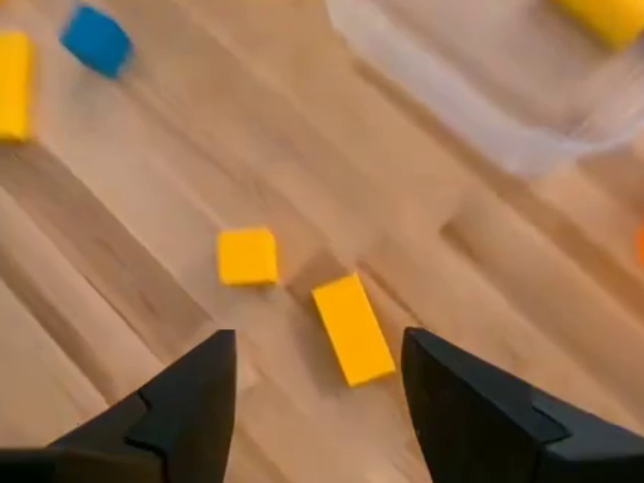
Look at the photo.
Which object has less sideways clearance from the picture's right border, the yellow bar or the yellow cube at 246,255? The yellow bar
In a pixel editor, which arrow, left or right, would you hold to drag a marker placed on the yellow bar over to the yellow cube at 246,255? Left
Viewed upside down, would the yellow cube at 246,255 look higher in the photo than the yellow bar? No
